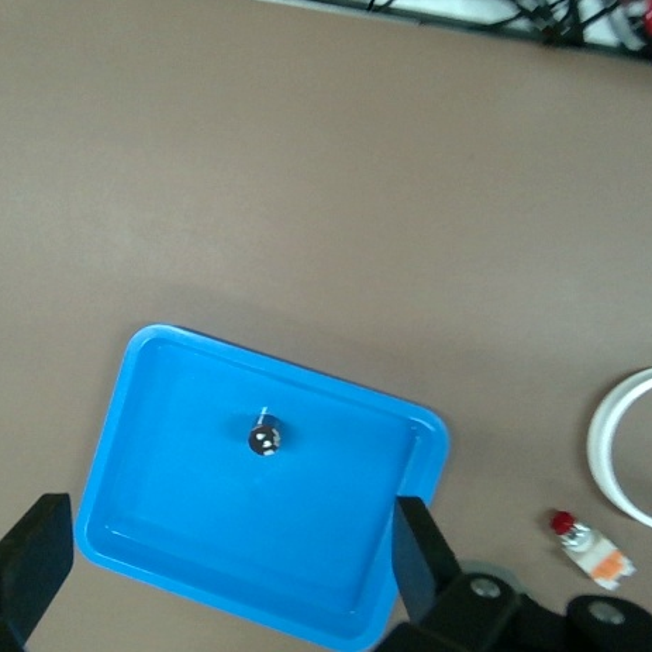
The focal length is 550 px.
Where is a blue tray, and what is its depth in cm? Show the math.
Location: (276, 540)
Endpoints: (218, 607), (298, 368)
Apparent size = sqrt((298 - 218)^2 + (607 - 368)^2) = 252 px
True size: about 26.2 cm
Distance from the camera = focal length * true size / apparent size = 550 * 26.2 / 252 = 57.2 cm
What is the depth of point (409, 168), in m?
0.55
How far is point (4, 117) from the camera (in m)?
0.57
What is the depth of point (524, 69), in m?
0.53
